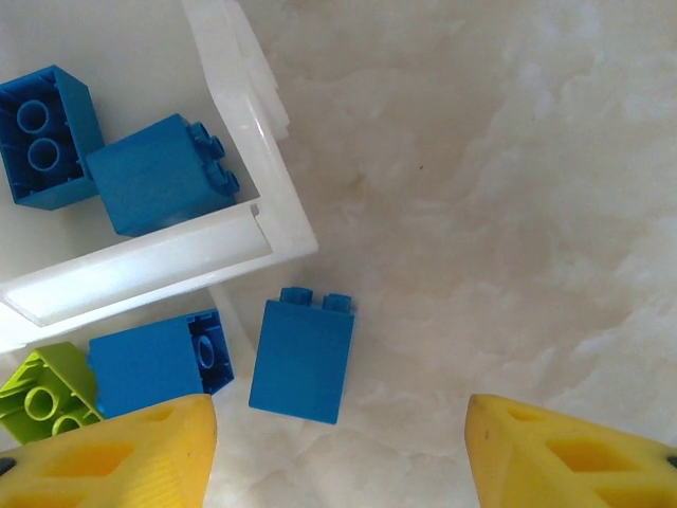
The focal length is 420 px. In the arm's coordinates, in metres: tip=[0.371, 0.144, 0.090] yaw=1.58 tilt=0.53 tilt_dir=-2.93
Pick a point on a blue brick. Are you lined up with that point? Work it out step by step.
Blue brick: at (304, 358)
Spot straight below the gripper: (362, 356)
Error right in the picture: about -0.018 m
Error up in the picture: about 0.004 m
Picture right, in the arm's axes = (cos(yaw), sin(yaw)) = (cos(1.58), sin(1.58)) = (-0.009, 1.000)
Picture up, in the arm's axes = (-sin(yaw), cos(yaw)) = (-1.000, -0.009)
Move = error right * picture right + error up * picture up = -0.018 * (-0.009, 1.000) + 0.004 * (-1.000, -0.009) = (-0.004, -0.018) m
Goal = tip + move = (0.371, 0.144) + (-0.004, -0.018) = (0.367, 0.126) m
Length of the move = sqrt((-0.004)^2 + (-0.018)^2) = 0.018 m
Lined up (within 0.02 m)? 0.018 < 0.02, so yes
